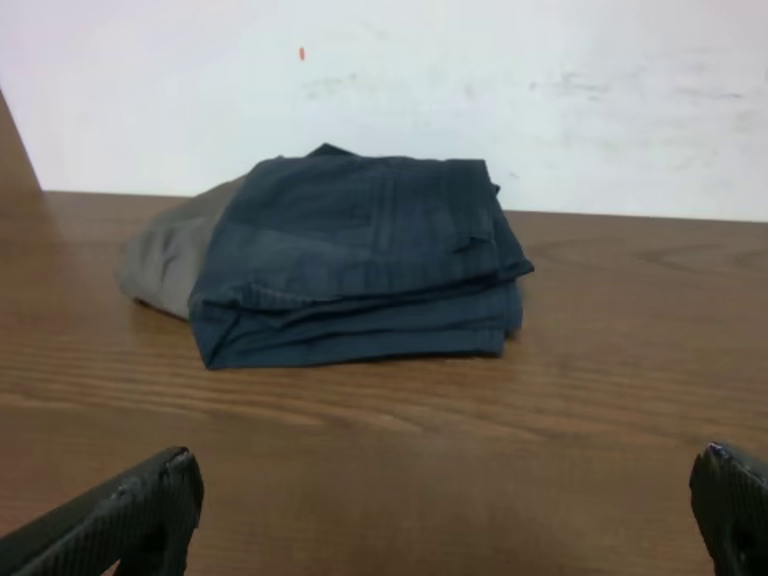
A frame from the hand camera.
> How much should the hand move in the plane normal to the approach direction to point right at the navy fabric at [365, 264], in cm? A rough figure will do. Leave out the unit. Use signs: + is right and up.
[-6, -8]
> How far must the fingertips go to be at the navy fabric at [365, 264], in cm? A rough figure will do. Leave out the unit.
30
